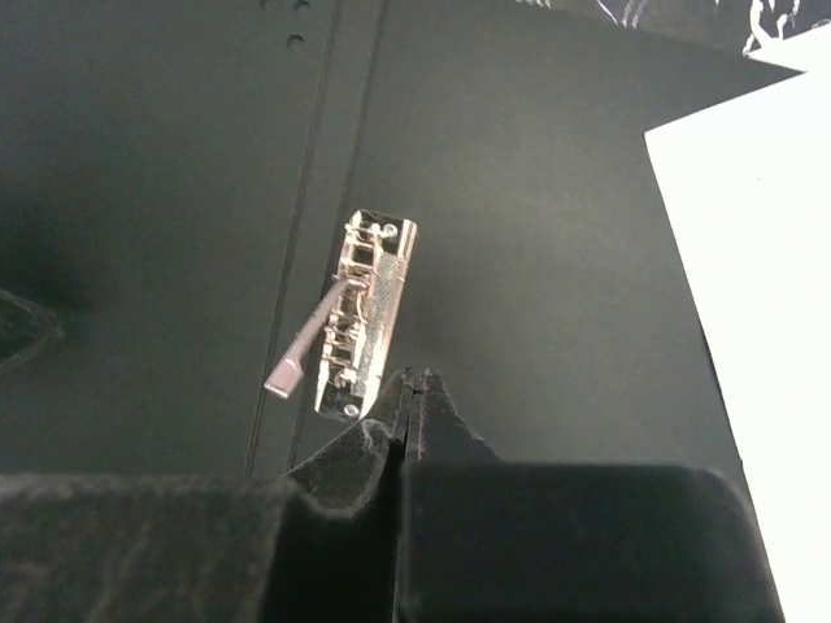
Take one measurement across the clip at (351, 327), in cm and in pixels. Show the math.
Real span ≈ 9.8 cm
Edge pixels: (314, 404), (406, 219)
Span in pixels = √((406 - 314)² + (404 - 219)²) = 207 px
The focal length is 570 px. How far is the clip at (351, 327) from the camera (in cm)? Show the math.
Distance = focal length × real span / span in pixels = 570 × 9.8 / 207 = 27.0 cm
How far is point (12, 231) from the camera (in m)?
0.263
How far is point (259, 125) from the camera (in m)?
0.253
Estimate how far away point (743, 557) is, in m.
0.030
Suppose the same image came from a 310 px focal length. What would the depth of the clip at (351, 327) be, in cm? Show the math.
Distance = focal length × real span / span in pixels = 310 × 9.8 / 207 = 14.7 cm
